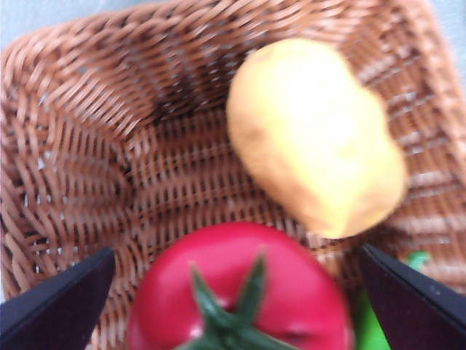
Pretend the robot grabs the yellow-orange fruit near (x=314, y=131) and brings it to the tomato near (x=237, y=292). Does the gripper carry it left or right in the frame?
left
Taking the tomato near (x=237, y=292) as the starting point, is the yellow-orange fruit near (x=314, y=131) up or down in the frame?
up
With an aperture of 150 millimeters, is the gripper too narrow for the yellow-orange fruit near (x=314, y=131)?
no
